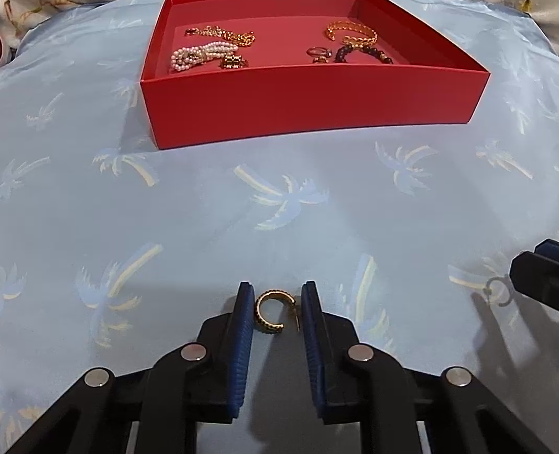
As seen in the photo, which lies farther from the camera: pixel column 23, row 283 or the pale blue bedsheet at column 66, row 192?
The pale blue bedsheet at column 66, row 192 is the farther one.
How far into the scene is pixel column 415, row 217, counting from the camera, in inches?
Looks like 6.4 in.
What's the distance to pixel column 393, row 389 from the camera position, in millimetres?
That's 64 mm.
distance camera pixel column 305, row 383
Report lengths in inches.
Maybe 4.4 in.
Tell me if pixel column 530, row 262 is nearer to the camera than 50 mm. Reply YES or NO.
NO
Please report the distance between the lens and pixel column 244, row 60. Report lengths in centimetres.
The camera is 22.3 cm from pixel column 244, row 60.
